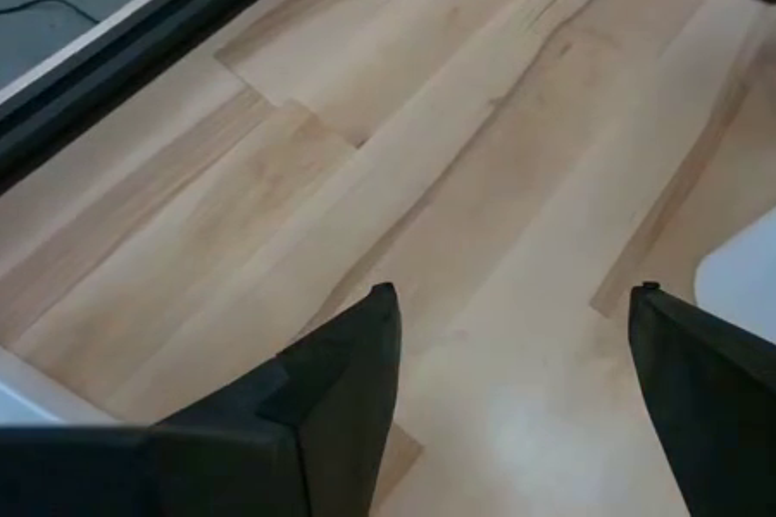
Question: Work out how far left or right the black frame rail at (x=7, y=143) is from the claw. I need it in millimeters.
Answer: Left: 203mm.

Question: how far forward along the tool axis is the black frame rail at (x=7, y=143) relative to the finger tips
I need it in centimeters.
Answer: Approx. 13.0cm.

